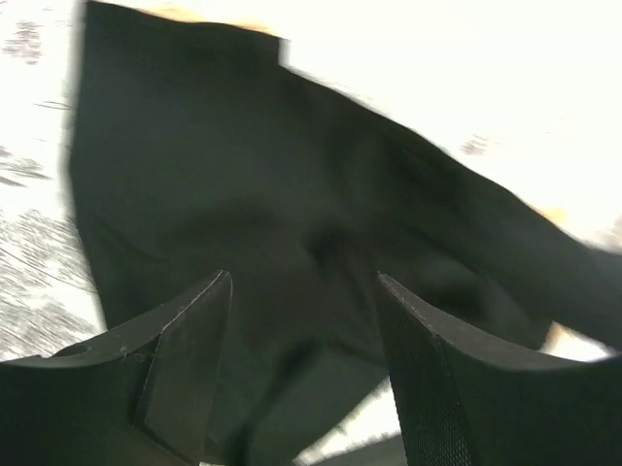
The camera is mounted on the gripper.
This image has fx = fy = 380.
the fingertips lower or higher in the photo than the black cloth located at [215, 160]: lower
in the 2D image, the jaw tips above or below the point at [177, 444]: above
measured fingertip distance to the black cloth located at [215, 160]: 9 cm
